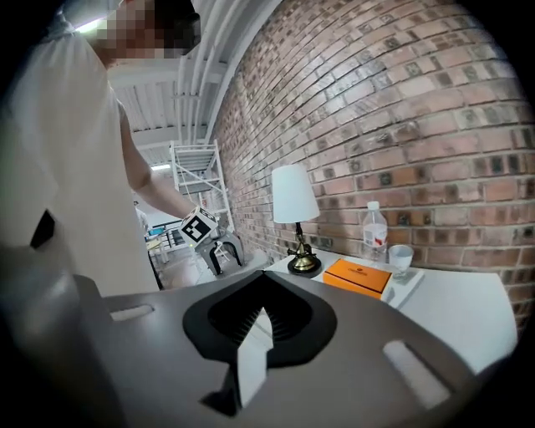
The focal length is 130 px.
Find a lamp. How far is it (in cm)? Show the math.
Location: (294, 200)
Endpoints: (274, 221), (310, 219)
Size in pixels = √((310 - 274)² + (221 - 219)²) = 36 px
Real size ≈ 7.0 cm
Depth = focal length · real size / size in pixels = 130 · 7.0 / 36 = 25.3 cm
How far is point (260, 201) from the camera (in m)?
0.602
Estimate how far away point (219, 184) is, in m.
1.051
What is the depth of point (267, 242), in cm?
64.0
